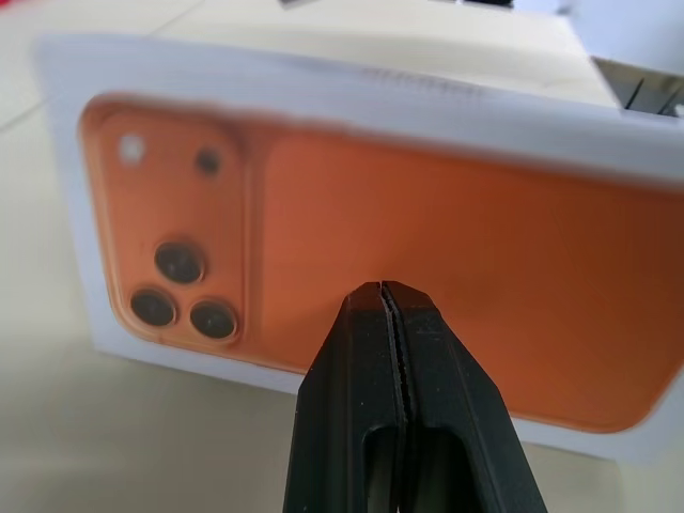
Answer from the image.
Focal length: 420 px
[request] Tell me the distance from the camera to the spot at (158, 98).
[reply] Approx. 3.6 inches.
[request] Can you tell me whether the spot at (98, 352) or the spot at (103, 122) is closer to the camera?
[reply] The spot at (103, 122).
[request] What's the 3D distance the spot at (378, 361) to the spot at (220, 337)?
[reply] Approx. 2.6 inches.
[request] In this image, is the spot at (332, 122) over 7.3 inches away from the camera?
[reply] No.
